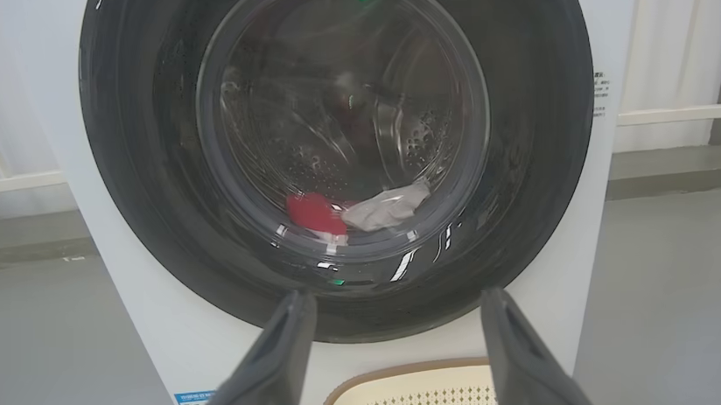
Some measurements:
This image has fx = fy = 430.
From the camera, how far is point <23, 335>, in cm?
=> About 99.0 centimetres
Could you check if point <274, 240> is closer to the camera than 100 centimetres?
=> Yes
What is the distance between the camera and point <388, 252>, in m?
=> About 0.514 metres
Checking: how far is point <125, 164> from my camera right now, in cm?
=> About 41.9 centimetres
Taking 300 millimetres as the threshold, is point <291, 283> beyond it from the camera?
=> Yes
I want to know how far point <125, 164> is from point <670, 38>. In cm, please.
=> About 153.1 centimetres
